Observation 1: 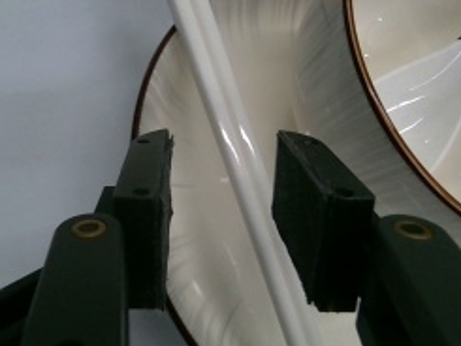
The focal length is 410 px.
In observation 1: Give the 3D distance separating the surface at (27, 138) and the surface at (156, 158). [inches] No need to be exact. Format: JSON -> {"estimate_in": 3}
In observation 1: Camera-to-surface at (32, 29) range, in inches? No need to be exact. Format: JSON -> {"estimate_in": 6}
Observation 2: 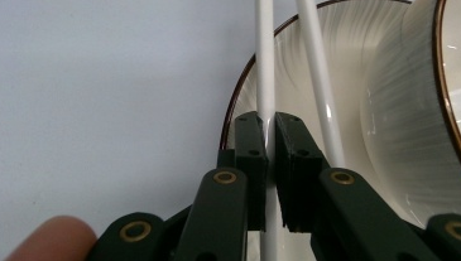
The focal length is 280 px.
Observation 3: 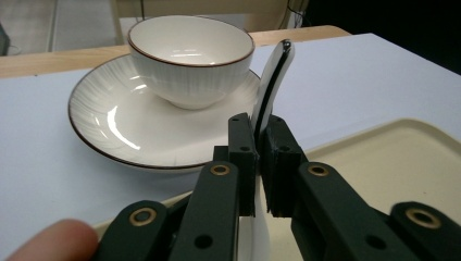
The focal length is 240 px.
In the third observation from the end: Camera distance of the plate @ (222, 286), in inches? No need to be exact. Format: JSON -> {"estimate_in": 6}
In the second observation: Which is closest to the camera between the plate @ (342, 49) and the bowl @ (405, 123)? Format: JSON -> {"estimate": "bowl"}
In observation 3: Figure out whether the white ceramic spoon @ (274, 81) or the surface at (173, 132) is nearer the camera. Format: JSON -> {"estimate": "white ceramic spoon @ (274, 81)"}
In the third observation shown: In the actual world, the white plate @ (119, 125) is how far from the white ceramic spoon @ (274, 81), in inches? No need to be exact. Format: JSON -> {"estimate_in": 7}
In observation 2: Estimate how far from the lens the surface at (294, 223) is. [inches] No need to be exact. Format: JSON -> {"estimate_in": 3}
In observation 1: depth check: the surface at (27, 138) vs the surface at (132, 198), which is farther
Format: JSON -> {"estimate": "surface at (27, 138)"}
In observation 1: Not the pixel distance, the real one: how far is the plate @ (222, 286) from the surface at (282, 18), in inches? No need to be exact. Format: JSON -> {"estimate_in": 5}
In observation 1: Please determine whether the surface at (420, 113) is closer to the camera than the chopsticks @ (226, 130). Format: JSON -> {"estimate": false}
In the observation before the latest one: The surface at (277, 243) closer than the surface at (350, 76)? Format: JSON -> {"estimate": true}
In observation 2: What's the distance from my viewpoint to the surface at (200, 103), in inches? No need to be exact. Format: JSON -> {"estimate_in": 5}
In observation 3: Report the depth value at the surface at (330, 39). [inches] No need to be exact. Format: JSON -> {"estimate_in": 18}
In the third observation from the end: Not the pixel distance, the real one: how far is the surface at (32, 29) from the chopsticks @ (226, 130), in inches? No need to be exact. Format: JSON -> {"estimate_in": 4}
